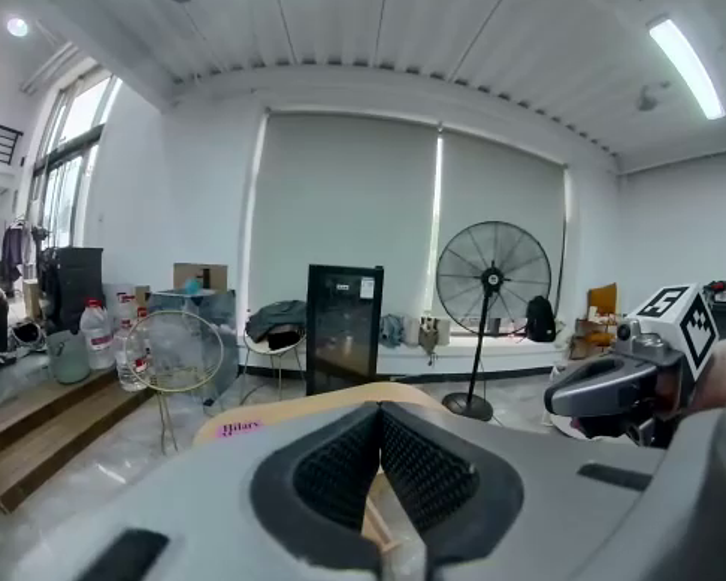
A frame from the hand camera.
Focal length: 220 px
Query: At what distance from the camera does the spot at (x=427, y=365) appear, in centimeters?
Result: 198.6cm
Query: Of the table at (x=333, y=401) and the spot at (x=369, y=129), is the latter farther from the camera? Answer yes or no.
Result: Yes
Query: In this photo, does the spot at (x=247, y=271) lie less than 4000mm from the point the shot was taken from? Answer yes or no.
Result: Yes
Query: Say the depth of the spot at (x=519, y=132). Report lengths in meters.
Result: 1.827m
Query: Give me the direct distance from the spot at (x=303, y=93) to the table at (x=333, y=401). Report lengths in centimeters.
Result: 255.5cm
